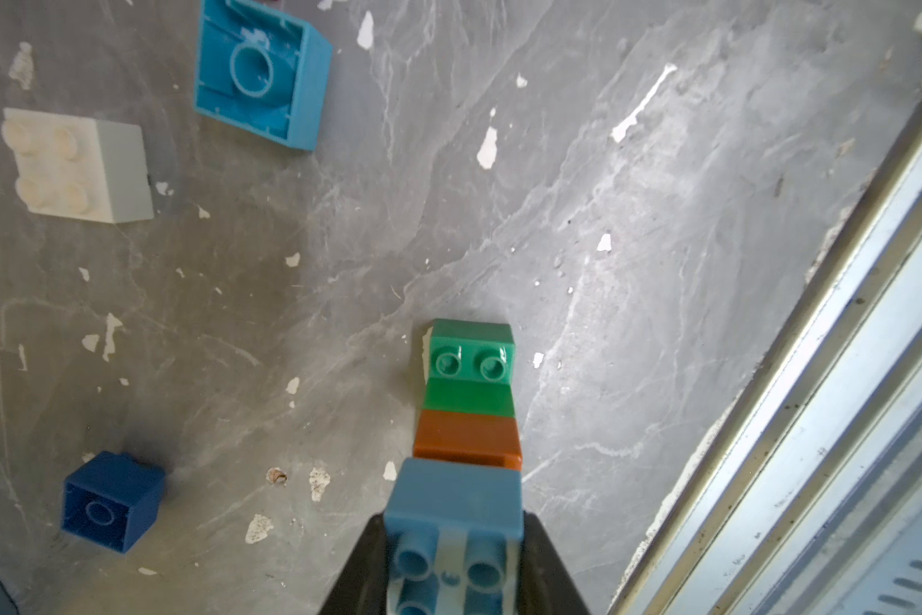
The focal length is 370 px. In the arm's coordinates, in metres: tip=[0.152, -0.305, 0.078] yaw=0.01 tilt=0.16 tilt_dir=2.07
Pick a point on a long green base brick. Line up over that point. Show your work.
Long green base brick: pixel (468, 354)
Spot straight below the gripper: (444, 536)
Error right in the image ≈ 0.004 m
Error up in the image ≈ 0.026 m
Image right, in the arm's axes = (cos(yaw), sin(yaw)) = (cos(0.01), sin(0.01)) = (1.000, 0.010)
Image up, in the arm's axes = (-sin(yaw), cos(yaw)) = (-0.010, 1.000)
Move = error right × image right + error up × image up = 0.004 × (1.000, 0.010) + 0.026 × (-0.010, 1.000) = (0.004, 0.026) m
Goal = tip + move = (0.152, -0.305) + (0.004, 0.026) = (0.156, -0.279) m
Distance to move = √(0.004² + 0.026²) = 0.026 m
Lined up already (within 0.02 m)? 0.026 ≥ 0.02, so no
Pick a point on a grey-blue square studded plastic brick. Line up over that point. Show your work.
Grey-blue square studded plastic brick: pixel (457, 500)
Spot straight below the gripper: (444, 536)
Error right in the image ≈ 0.003 m
Error up in the image ≈ 0.015 m
Image right, in the arm's axes = (cos(yaw), sin(yaw)) = (cos(0.01), sin(0.01)) = (1.000, 0.010)
Image up, in the arm's axes = (-sin(yaw), cos(yaw)) = (-0.010, 1.000)
Move = error right × image right + error up × image up = 0.003 × (1.000, 0.010) + 0.015 × (-0.010, 1.000) = (0.003, 0.015) m
Goal = tip + move = (0.152, -0.305) + (0.003, 0.015) = (0.155, -0.290) m
Distance to move = √(0.003² + 0.015²) = 0.015 m
Lined up already (within 0.02 m)? 0.015 < 0.02, so yes
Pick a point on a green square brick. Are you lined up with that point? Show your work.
Green square brick: pixel (468, 402)
Spot straight below the gripper: (444, 536)
Error right in the image ≈ 0.004 m
Error up in the image ≈ 0.017 m
Image right, in the arm's axes = (cos(yaw), sin(yaw)) = (cos(0.01), sin(0.01)) = (1.000, 0.010)
Image up, in the arm's axes = (-sin(yaw), cos(yaw)) = (-0.010, 1.000)
Move = error right × image right + error up × image up = 0.004 × (1.000, 0.010) + 0.017 × (-0.010, 1.000) = (0.004, 0.017) m
Goal = tip + move = (0.152, -0.305) + (0.004, 0.017) = (0.156, -0.288) m
Distance to move = √(0.004² + 0.017²) = 0.017 m
Lined up (within 0.02 m)? 0.017 < 0.02, so yes
